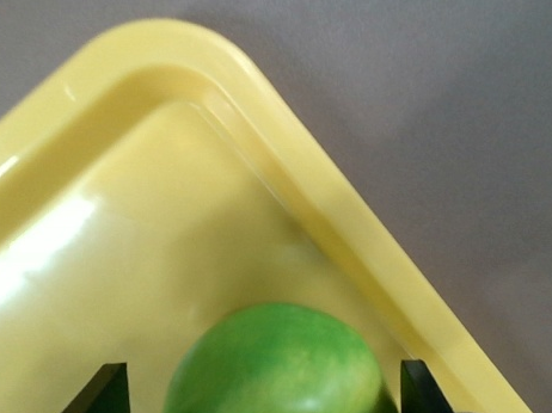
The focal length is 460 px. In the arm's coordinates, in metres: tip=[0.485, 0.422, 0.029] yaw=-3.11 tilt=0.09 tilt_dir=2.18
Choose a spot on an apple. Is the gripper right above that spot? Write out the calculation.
Apple: at (282, 398)
Going straight down, the gripper lands at: (265, 370)
Offset right in the picture ~ 0.005 m
Offset up in the picture ~ 0.012 m, ignoring height (the point only appears below the landing spot because of the viewpoint)
Picture right, in the arm's axes = (cos(yaw), sin(yaw)) = (cos(-3.11), sin(-3.11)) = (-1.000, -0.032)
Picture up, in the arm's axes = (-sin(yaw), cos(yaw)) = (0.032, -1.000)
Move = offset right * picture right + offset up * picture up = 0.005 * (-1.000, -0.032) + 0.012 * (0.032, -1.000) = (-0.005, -0.012) m
Goal = tip + move = (0.485, 0.422) + (-0.005, -0.012) = (0.480, 0.410) m
Distance to move = sqrt((-0.005)**2 + (-0.012)**2) = 0.013 m
Lined up (within 0.02 m)? 0.013 < 0.02, so yes
